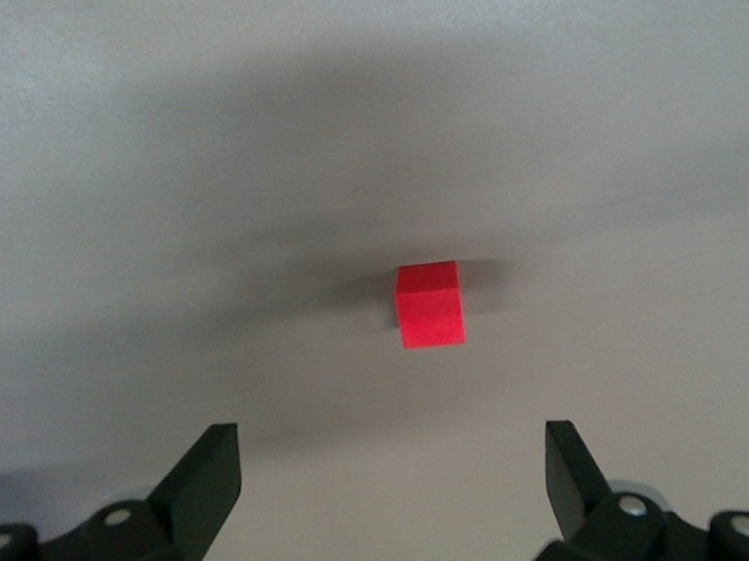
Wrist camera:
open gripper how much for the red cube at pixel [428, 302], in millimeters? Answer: My estimate is 36 millimeters.
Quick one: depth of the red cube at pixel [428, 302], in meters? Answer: The camera is 0.281 meters from the red cube at pixel [428, 302].
